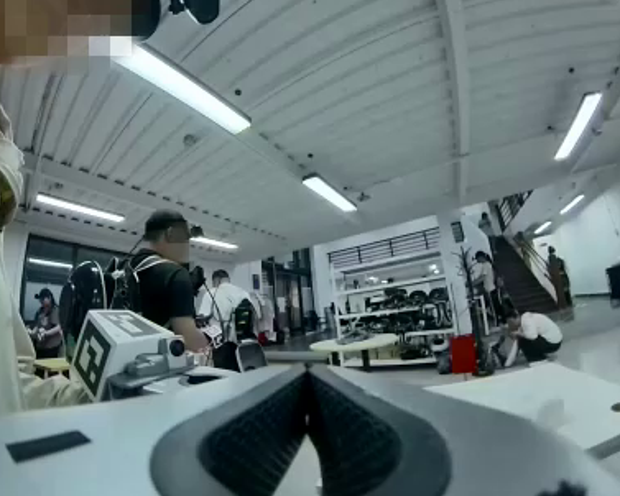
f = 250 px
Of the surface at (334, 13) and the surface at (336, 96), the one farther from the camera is the surface at (336, 96).
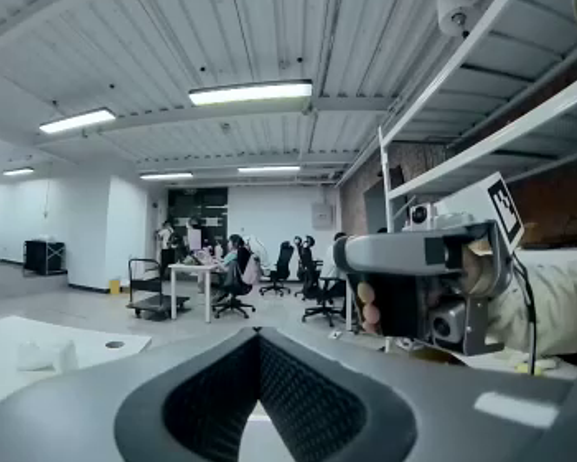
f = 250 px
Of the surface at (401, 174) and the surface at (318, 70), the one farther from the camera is the surface at (318, 70).
